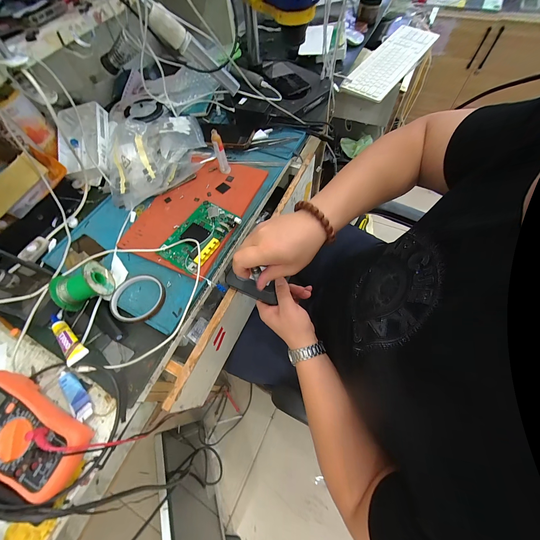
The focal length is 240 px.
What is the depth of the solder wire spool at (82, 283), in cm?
40.2
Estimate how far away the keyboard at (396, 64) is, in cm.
73.0
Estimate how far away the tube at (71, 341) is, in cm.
38.2
